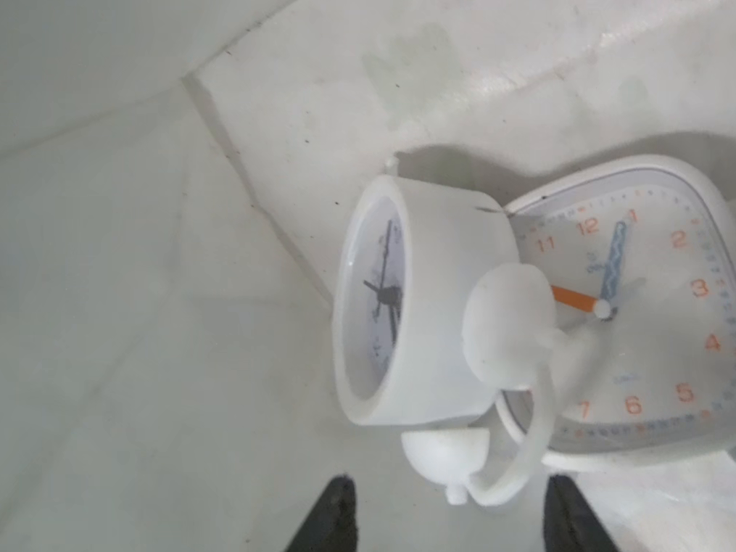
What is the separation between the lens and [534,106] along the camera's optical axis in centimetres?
14.8

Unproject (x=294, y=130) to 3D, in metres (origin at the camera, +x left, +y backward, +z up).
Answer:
(0.028, -0.196, 0.055)

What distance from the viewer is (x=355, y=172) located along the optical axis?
19.9cm

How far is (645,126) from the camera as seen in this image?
0.134 m

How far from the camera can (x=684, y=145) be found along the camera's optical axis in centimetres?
13.0

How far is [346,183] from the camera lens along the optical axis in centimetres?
20.5

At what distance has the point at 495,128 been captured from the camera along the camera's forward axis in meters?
0.159

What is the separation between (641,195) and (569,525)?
8.8 cm

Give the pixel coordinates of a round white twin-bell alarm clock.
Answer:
(418, 323)

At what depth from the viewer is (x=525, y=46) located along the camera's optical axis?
138 mm

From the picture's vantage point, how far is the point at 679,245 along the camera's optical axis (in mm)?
127

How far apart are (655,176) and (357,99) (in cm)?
10.4

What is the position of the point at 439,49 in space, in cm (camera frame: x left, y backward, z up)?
(-2.4, -15.1, 6.9)
